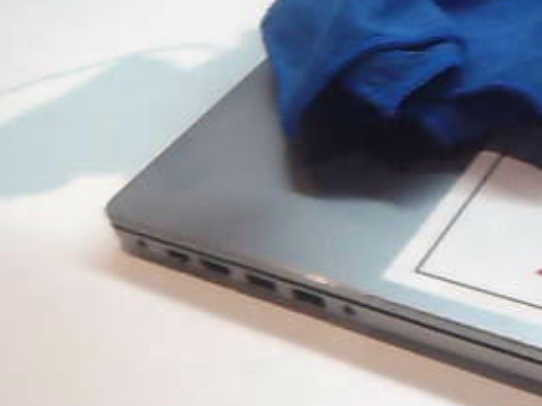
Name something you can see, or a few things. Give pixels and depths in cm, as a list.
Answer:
- rag (504, 25): 36.7 cm

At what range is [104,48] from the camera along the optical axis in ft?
1.751

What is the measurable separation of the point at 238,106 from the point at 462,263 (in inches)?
5.91

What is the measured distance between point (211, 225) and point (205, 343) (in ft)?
0.154

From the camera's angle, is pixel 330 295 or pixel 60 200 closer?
pixel 330 295

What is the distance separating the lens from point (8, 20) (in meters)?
0.621

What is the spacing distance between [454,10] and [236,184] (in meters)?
0.129

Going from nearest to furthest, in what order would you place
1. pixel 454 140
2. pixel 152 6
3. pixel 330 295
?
pixel 330 295 < pixel 454 140 < pixel 152 6

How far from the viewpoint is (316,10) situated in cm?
35.5

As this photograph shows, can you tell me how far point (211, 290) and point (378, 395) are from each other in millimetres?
82

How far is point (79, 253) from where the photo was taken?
36.7 cm

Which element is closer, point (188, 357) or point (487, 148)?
point (188, 357)

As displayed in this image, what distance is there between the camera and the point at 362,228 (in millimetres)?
308

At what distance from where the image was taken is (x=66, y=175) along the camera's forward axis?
0.422 meters

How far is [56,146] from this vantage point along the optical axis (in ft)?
1.469

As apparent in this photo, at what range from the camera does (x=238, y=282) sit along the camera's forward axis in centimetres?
32.0

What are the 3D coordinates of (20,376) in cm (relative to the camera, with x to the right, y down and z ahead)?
(-9.2, 6.3, 31.6)

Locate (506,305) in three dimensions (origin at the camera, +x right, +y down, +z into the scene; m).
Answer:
(0.068, 0.030, 0.264)
